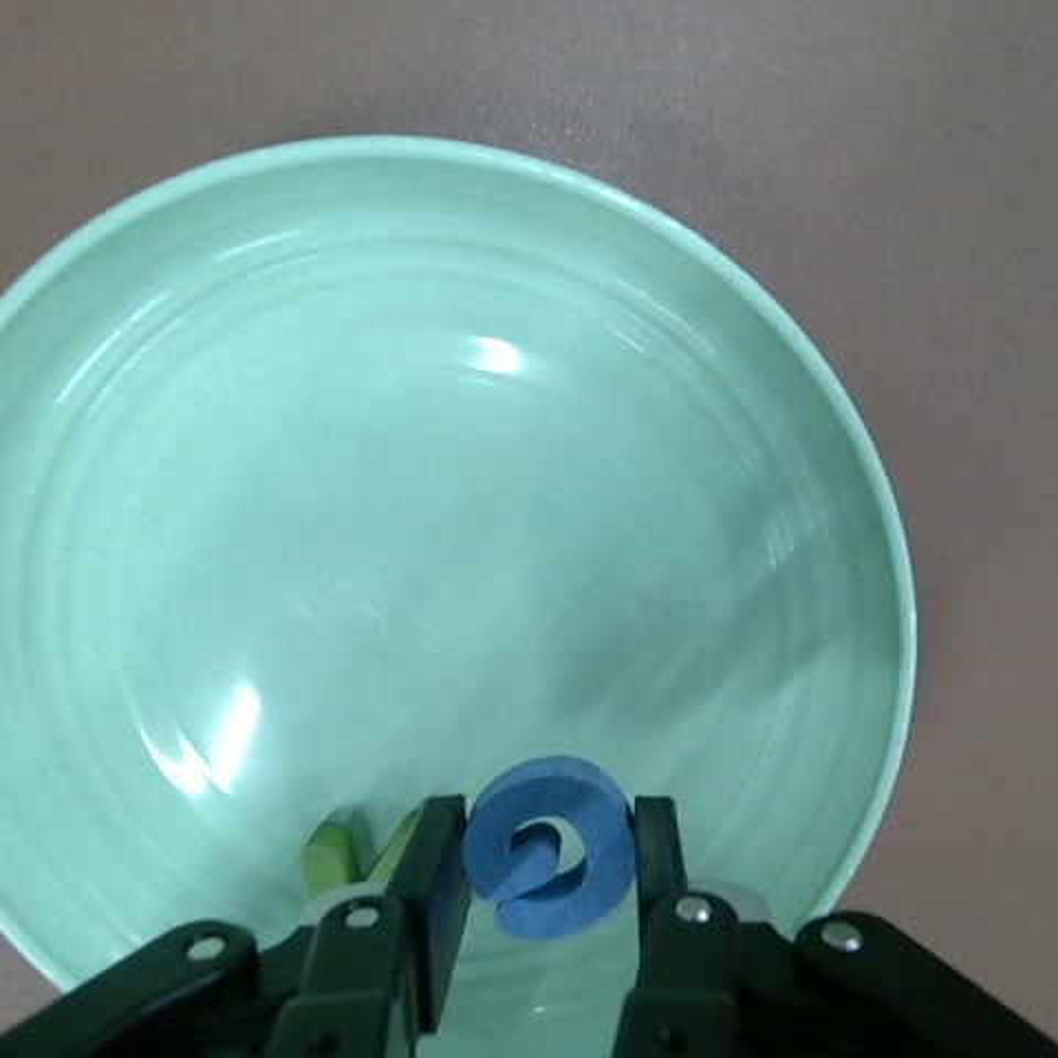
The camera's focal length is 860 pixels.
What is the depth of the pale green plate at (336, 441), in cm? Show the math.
True size ≈ 13.8 cm
Edges: (364, 137), (415, 803)
Apparent size = √((415 - 364)² + (803 - 137)²) = 668 px
Depth = focal length × true size / apparent size = 860 × 13.8 / 668 = 17.8 cm
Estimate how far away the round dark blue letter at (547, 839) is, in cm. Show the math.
True size ≈ 3.1 cm
Edges: (534, 761), (563, 935)
Apparent size = √((563 - 534)² + (935 - 761)²) = 176 px
Depth = focal length × true size / apparent size = 860 × 3.1 / 176 = 15.1 cm
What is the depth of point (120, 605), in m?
0.18
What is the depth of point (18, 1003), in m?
0.21
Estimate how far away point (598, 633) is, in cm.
18.7
